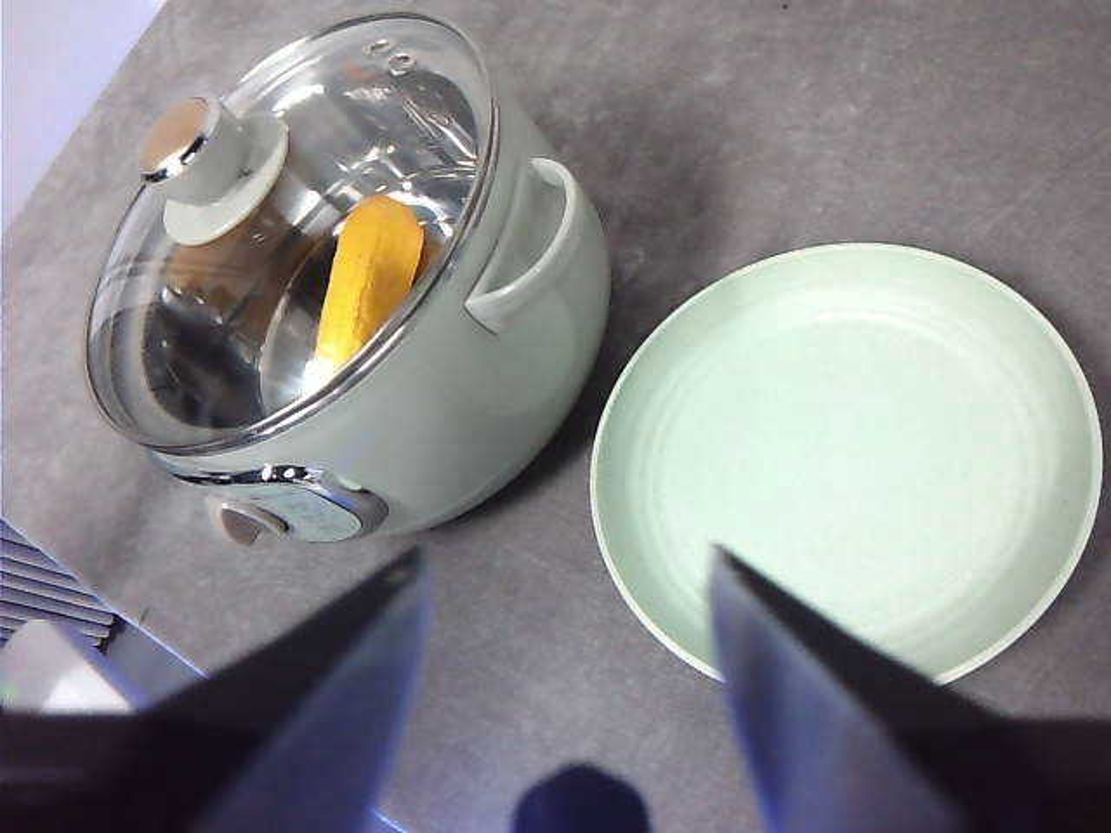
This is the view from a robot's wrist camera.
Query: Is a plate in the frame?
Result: yes
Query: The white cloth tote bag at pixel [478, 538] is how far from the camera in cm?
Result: no white cloth tote bag visible
